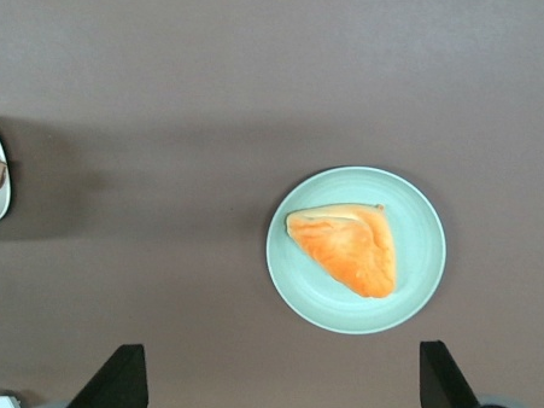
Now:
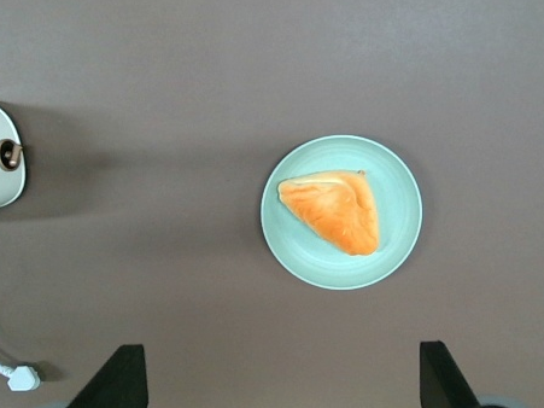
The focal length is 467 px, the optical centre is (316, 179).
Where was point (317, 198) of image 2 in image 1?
[330, 236]
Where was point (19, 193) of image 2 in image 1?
[4, 212]
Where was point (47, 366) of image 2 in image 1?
[30, 395]
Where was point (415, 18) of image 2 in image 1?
[448, 38]
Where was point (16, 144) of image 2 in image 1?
[0, 161]
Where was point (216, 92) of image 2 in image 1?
[221, 111]
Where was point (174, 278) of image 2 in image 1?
[169, 310]
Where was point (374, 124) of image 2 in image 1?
[396, 154]
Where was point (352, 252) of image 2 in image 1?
[366, 295]
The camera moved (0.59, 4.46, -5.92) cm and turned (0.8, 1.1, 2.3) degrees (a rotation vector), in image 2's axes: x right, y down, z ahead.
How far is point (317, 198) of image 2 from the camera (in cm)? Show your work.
In image 1: (330, 236)
Lens distortion: small
Without the rotation = (330, 236) rotated by (-0.8, -1.1, -2.3) degrees = (323, 242)
Parallax in y = 242 - 198 = 44 px
Pixels from centre = 242 - 179 = 63 px
Depth = (focal length * move down - pixels from centre * move ahead) / parallax = (467 * 4.46 - 63 * (-5.92)) / 44 = (2082.82 - (-372.96)) / 44 = 2455.78 / 44 = 55.8 cm
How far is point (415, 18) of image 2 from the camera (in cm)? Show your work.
In image 1: (448, 38)
Lens distortion: small
Without the rotation = (448, 38) rotated by (-0.8, -1.1, -2.3) degrees = (432, 41)
Parallax in y = 41 - 18 = 23 px
Pixels from centre = 41 - 179 = -138 px
Depth = (focal length * move down - pixels from centre * move ahead) / parallax = (467 * 4.46 - (-138) * (-5.92)) / 23 = (2082.82 - 816.96) / 23 = 1265.86 / 23 = 55.0 cm
